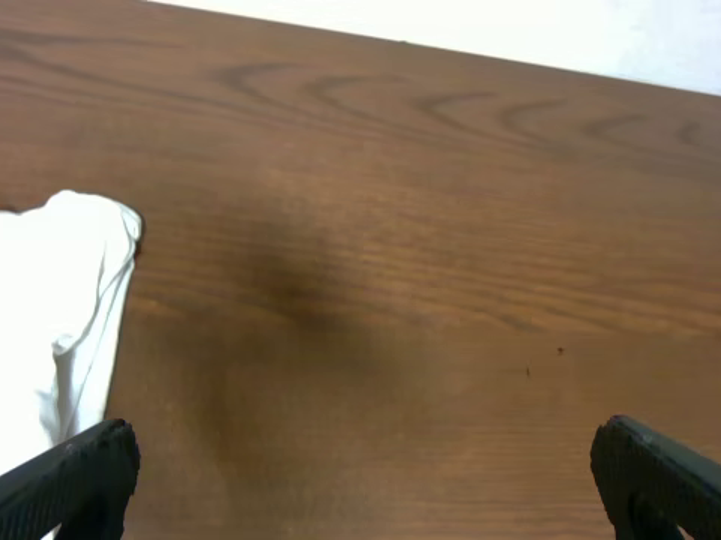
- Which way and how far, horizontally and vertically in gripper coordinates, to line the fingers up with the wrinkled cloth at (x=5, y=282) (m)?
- left: 0.216 metres; down: 0.061 metres
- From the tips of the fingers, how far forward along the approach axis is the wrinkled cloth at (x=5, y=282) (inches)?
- 7.3 inches
